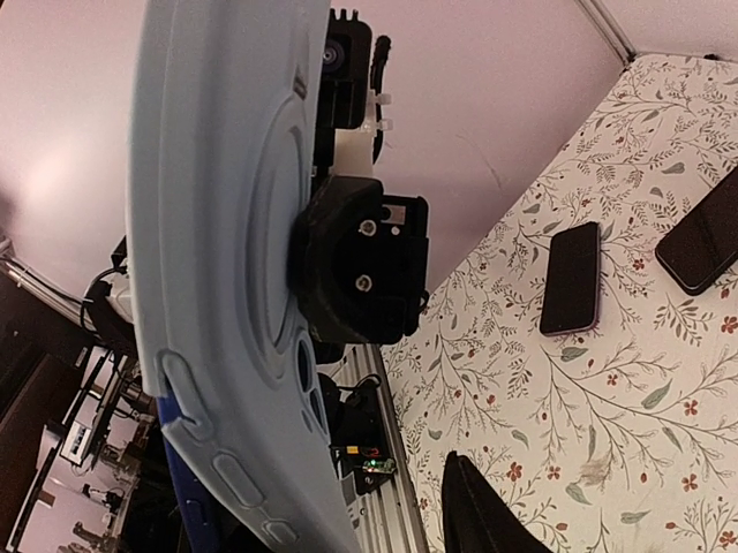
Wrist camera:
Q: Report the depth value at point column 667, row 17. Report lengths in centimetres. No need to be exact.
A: 38
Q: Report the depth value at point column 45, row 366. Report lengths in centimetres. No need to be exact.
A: 334
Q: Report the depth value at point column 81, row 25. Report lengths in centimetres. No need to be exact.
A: 41
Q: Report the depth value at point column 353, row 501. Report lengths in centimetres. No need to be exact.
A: 50
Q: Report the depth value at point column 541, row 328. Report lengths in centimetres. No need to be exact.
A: 41
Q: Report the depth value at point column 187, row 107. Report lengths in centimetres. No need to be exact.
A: 4
